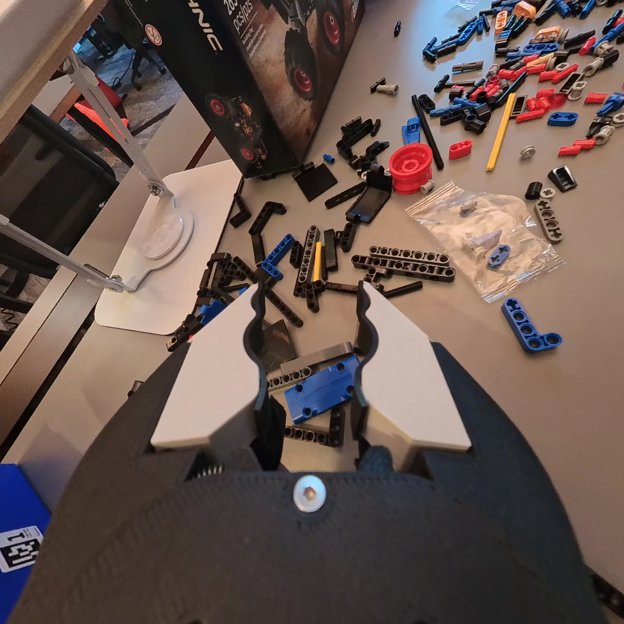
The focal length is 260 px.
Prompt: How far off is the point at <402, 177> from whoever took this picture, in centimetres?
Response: 19.9 cm

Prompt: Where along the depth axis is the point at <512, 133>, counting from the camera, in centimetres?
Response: 19.5 cm

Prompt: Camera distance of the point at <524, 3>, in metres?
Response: 0.225 m

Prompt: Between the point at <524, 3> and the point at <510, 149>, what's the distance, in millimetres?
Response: 154 mm

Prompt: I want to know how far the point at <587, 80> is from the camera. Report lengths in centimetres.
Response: 18.6 cm

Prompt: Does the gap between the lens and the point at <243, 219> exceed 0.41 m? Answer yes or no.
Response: No

